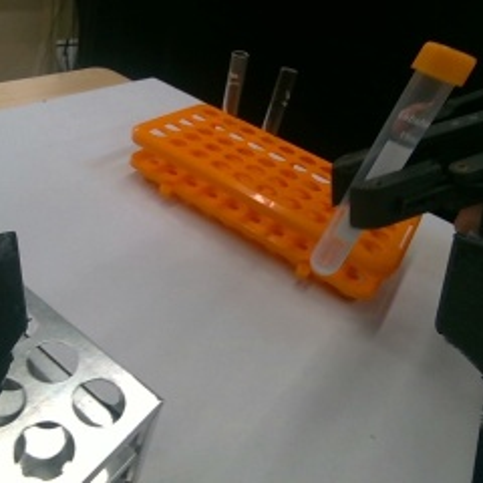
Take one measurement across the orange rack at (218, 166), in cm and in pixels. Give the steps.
True size ≈ 24.1 cm
Edge pixels: (151, 120), (395, 269)
Size in the image = sqrt((395 - 151)^2 + (269 - 120)^2) = 286 px
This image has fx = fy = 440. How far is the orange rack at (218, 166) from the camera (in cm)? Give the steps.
Depth = focal length * true size / size in the image = 440 * 24.1 / 286 = 37.1 cm
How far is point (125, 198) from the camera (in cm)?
38.5
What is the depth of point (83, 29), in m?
1.38
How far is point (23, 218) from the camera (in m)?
0.33
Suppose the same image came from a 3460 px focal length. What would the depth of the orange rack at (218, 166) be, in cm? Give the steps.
Depth = focal length * true size / size in the image = 3460 * 24.1 / 286 = 291.6 cm
